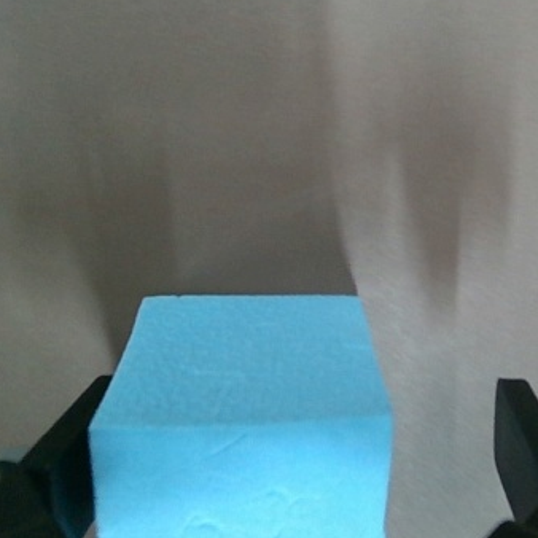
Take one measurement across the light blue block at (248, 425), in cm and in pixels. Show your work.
Physical span ≈ 5.5 cm
Edges: (91, 425), (390, 425)
Span in the image = 390 − 91 = 299 px
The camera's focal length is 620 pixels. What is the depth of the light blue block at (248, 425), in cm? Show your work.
Depth = focal length × physical span ÷ span in the image = 620 × 5.5 ÷ 299 = 11.4 cm
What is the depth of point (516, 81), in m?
0.166
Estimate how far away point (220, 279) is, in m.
0.170
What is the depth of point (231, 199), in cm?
16.5
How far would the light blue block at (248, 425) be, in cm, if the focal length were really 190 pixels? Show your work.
Depth = focal length × physical span ÷ span in the image = 190 × 5.5 ÷ 299 = 3.5 cm
